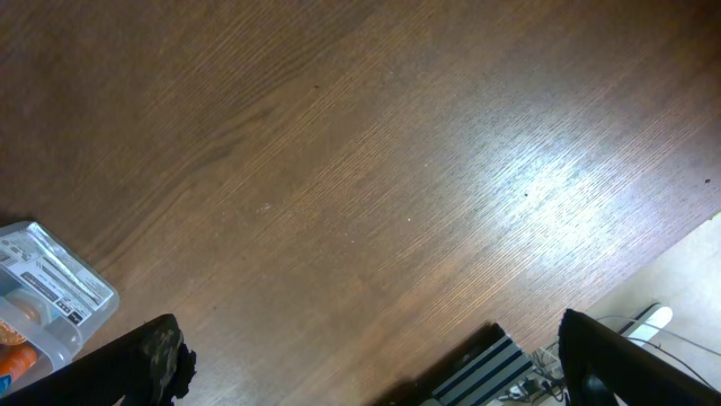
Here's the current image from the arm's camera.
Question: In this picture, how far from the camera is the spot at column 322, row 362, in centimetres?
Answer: 39.5 cm.

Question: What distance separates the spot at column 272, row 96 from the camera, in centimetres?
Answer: 31.9 cm.

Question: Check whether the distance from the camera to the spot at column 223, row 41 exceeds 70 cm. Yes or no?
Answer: No.

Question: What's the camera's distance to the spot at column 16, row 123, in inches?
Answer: 12.1 in.

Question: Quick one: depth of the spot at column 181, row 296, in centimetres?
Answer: 36.2 cm.

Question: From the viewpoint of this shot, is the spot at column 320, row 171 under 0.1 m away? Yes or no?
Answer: No.

